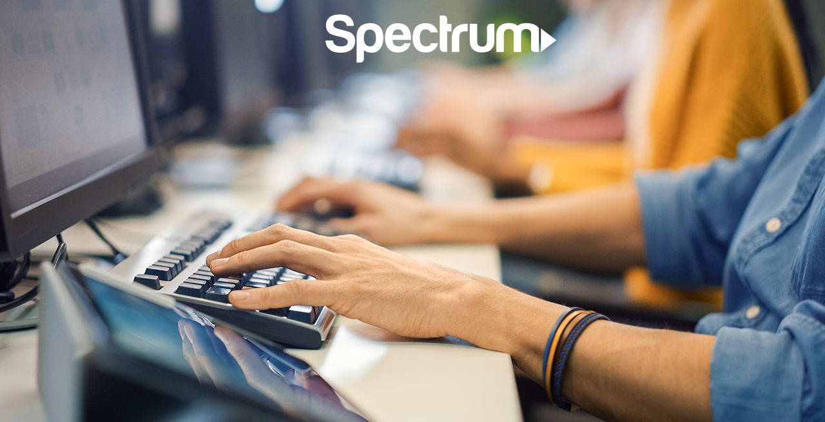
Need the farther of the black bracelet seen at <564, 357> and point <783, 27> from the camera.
Probably point <783, 27>.

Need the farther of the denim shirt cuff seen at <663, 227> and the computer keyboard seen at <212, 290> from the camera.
Probably the denim shirt cuff.

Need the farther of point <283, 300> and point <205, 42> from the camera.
Probably point <205, 42>.

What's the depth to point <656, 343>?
About 72.5 cm.

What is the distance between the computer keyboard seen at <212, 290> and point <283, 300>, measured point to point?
approx 5.2 cm

